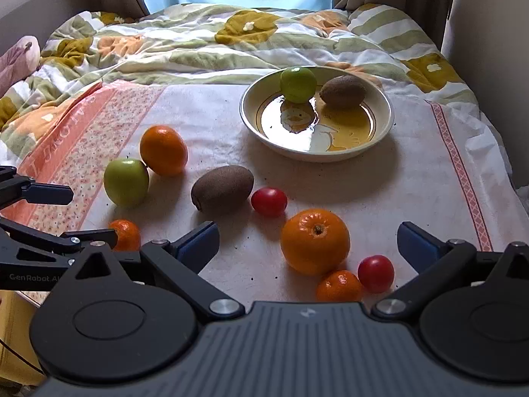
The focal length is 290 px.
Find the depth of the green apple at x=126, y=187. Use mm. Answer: About 251 mm.
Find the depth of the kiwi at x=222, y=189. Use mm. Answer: About 260 mm.
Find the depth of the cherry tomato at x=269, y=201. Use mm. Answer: About 268 mm.
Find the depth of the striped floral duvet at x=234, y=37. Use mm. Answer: About 974 mm.
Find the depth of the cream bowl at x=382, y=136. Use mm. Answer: About 319 mm.
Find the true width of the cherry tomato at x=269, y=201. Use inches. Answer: About 1.4 in.
